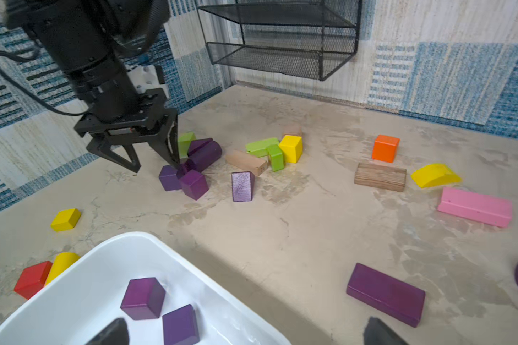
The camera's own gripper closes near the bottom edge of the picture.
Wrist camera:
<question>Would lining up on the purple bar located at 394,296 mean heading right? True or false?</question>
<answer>true</answer>
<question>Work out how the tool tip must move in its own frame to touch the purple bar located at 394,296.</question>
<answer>13.1 centimeters to the right, 8.0 centimeters down, 9.4 centimeters forward</answer>
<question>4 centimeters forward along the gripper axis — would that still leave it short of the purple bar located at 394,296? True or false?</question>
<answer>true</answer>
